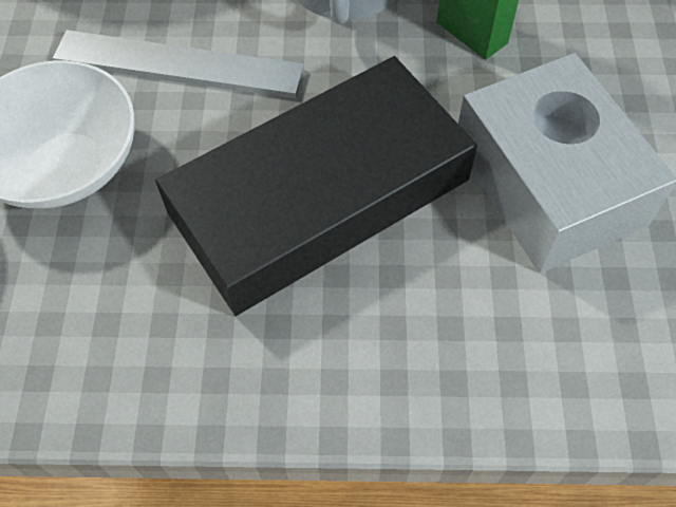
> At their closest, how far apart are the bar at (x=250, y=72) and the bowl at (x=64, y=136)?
3 cm
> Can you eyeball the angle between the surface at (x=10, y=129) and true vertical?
45°
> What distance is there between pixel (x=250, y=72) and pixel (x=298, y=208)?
13 cm
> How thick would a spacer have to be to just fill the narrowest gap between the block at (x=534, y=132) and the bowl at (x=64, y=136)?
18 cm
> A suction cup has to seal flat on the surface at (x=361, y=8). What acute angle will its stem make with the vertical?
90°
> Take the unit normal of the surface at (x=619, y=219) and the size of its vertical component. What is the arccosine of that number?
90°
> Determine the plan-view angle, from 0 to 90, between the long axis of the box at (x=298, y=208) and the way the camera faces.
58°
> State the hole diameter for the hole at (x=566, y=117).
4 cm
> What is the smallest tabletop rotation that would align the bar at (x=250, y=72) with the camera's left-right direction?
11°
